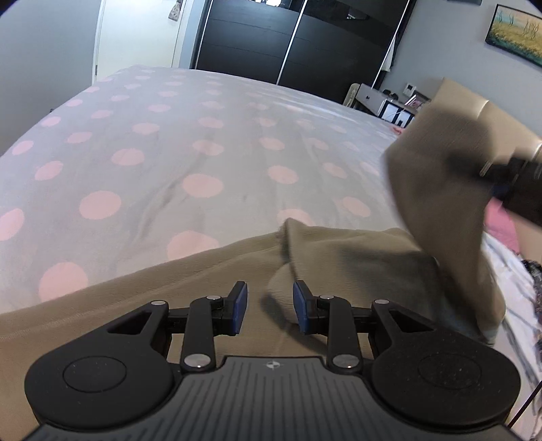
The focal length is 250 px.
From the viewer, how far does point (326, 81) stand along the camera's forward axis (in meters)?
2.069

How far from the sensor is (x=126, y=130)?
519 millimetres

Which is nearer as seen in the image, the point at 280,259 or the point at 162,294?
the point at 162,294

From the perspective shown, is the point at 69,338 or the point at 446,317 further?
the point at 446,317

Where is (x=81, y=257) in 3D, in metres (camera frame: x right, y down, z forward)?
(-0.254, 0.041, 0.265)

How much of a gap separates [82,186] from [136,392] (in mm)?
447

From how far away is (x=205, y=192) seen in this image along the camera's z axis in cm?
43.1

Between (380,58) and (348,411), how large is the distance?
2681mm

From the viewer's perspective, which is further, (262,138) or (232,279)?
(262,138)

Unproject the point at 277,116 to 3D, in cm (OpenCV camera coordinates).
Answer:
(1.4, -37.8, 82.8)

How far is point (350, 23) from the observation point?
166.7 centimetres

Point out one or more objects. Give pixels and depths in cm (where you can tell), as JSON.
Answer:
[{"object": "tan fleece garment", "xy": [210, 271], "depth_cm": 29.1}, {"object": "khaki garment", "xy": [338, 257]}]

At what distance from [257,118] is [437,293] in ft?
2.283

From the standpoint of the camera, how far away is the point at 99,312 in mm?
209

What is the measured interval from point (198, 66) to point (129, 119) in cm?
177.1

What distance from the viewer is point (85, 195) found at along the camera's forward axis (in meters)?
0.339

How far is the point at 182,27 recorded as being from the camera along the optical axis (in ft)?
5.111

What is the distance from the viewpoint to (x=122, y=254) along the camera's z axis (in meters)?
0.292
